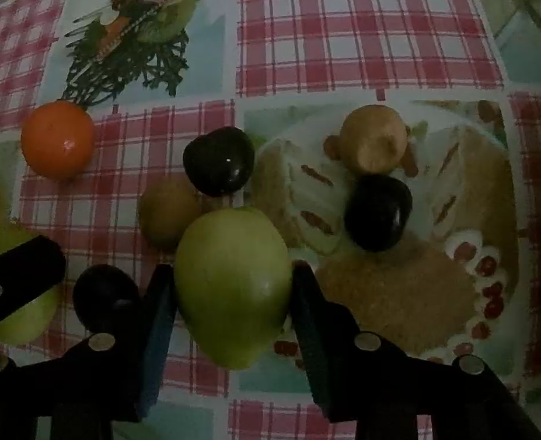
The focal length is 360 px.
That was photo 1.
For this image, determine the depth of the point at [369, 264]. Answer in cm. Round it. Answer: 13
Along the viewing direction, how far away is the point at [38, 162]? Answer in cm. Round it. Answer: 14
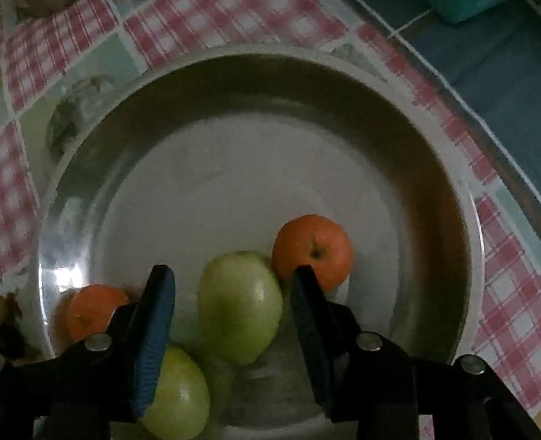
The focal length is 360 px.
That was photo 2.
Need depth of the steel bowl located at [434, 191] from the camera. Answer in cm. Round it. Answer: 16
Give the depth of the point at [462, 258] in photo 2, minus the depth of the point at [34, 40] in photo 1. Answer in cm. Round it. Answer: -4
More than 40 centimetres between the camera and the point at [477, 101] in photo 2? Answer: No
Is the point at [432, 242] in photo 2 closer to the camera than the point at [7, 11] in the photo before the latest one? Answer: Yes
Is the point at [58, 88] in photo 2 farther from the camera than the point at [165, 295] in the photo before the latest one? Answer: Yes
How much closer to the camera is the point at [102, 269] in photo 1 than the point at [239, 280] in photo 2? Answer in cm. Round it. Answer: 2
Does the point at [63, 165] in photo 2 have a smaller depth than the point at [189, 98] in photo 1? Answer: No
